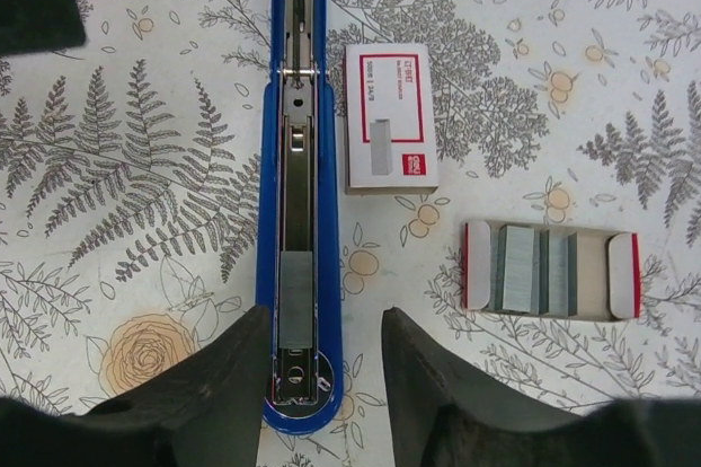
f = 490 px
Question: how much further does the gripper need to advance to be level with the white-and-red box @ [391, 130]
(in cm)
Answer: 9.8

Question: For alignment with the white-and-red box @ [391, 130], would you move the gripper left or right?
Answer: right

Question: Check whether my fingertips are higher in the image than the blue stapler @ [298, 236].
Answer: no

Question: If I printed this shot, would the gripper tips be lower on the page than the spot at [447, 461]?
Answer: no

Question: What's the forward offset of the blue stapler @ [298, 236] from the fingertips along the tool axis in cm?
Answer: 4.3

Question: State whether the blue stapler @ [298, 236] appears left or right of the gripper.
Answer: left

